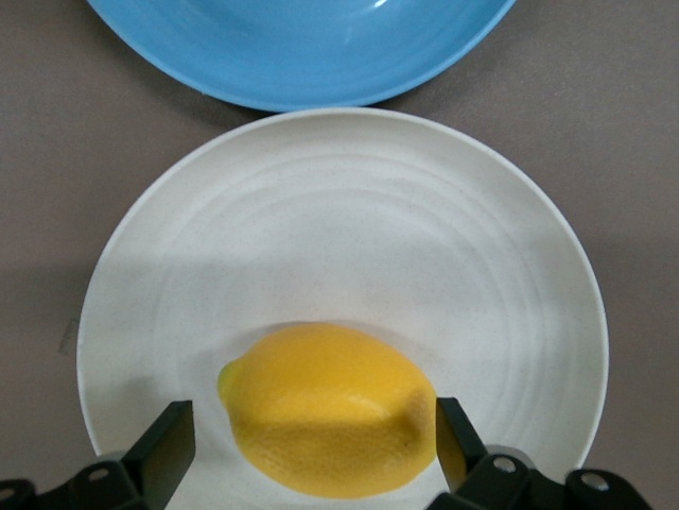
the spot at 106,319 range from camera - 0.169m
the small oval yellow-orange lemon at 329,409 depth from viewpoint - 0.139m
the spot at 577,249 camera range - 0.163m
excess range of the spot at 2,190 relative to the spot at 400,460 - 0.044m
camera-to-spot at 109,234 distance - 0.192m
spatial distance the small oval yellow-orange lemon at 329,409 to the spot at 266,188 - 0.095m
the spot at 266,188 observed depth - 0.179m
d(the spot at 157,208, the spot at 2,190) - 0.090m
